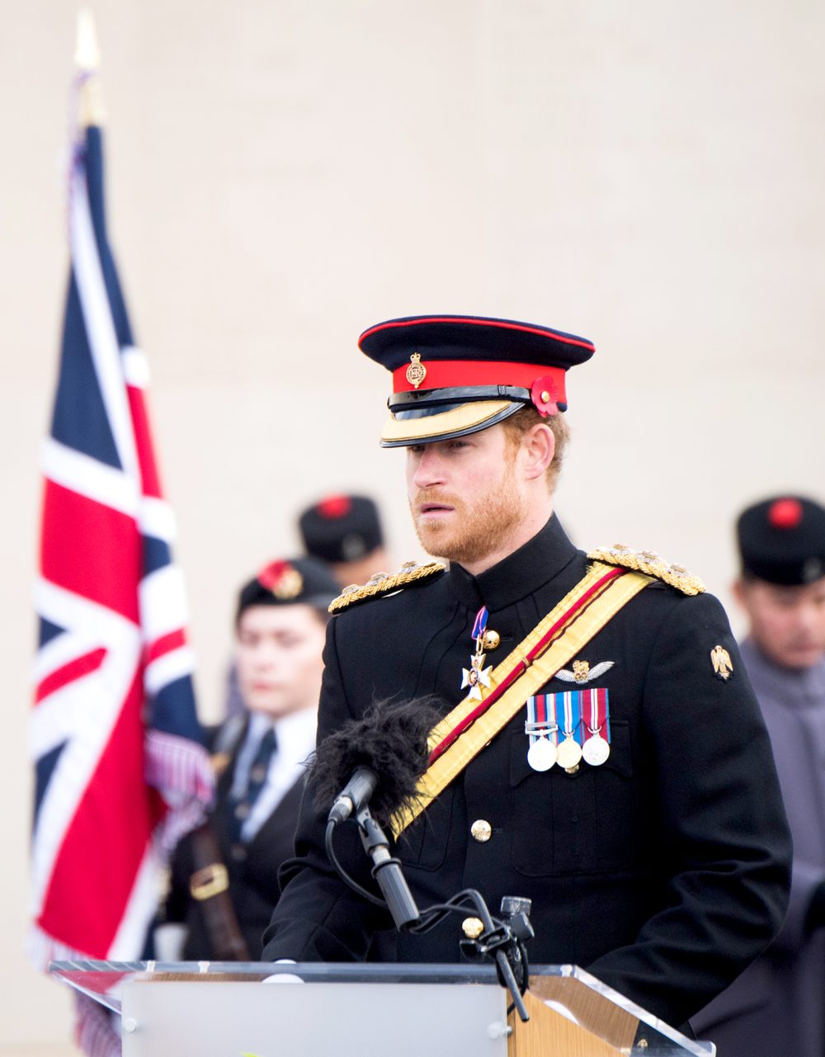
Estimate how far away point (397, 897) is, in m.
15.833
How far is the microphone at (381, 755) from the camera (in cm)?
1603.6
